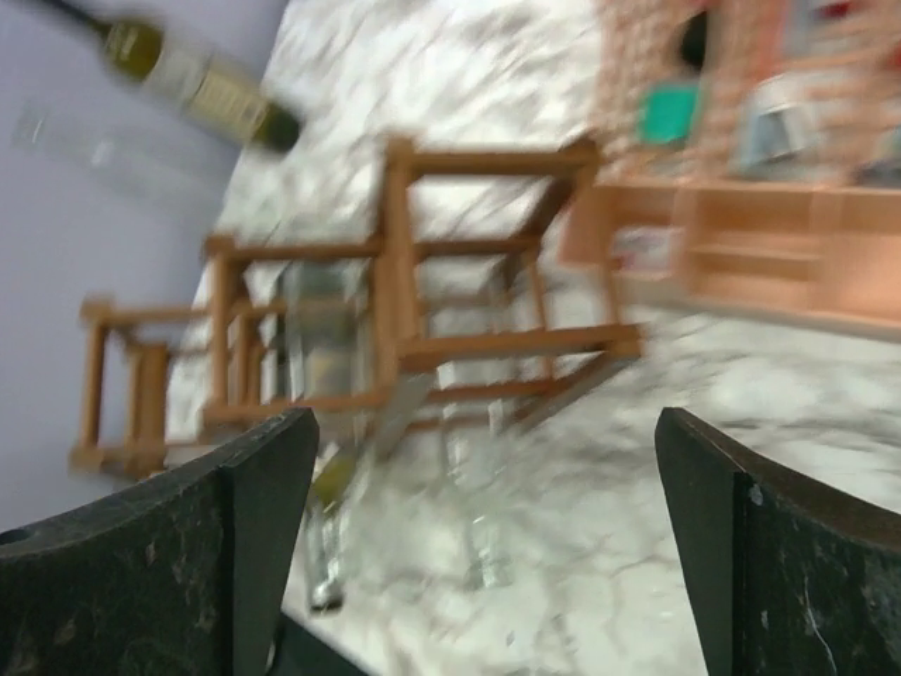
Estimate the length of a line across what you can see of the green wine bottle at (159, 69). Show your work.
Actual size ≈ 6.2 cm
Edges: (147, 92), (175, 39)
Apparent size = √((175 − 147)² + (92 − 39)²) = 60 px
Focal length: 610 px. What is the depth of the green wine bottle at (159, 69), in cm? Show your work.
Distance = focal length × actual size ÷ apparent size = 610 × 6.2 ÷ 60 = 63.0 cm
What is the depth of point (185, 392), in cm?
78.8
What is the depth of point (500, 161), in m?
0.330
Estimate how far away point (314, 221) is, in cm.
71.2
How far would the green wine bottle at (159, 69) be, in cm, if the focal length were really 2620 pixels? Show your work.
Distance = focal length × actual size ÷ apparent size = 2620 × 6.2 ÷ 60 = 270.7 cm
